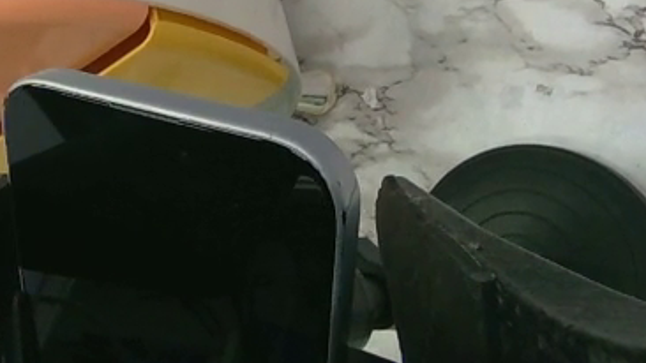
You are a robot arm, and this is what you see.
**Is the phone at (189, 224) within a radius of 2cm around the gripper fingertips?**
nope

